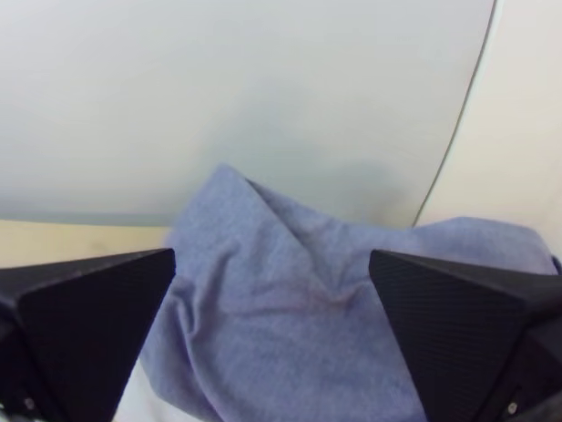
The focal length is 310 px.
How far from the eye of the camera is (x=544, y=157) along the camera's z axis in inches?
19.33

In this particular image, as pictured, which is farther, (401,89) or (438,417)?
(401,89)

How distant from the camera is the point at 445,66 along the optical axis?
398 mm

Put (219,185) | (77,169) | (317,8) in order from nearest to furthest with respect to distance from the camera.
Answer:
(219,185) < (317,8) < (77,169)

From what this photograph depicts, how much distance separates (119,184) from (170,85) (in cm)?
19.0

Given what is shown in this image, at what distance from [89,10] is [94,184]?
0.898ft

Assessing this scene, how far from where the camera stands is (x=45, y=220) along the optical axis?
1.539 feet

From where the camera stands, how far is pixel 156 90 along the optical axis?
1.170ft

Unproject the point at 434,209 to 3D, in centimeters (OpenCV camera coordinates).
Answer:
(33.4, 0.2, 62.8)

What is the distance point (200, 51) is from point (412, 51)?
29.0 centimetres

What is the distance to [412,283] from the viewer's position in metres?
0.081

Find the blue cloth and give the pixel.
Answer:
[283, 361]

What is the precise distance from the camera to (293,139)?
1.474 ft

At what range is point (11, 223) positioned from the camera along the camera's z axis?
39.3cm

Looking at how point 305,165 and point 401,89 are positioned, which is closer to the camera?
point 401,89

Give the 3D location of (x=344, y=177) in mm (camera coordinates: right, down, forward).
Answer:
(108, -56, 520)

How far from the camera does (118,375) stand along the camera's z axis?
0.227ft
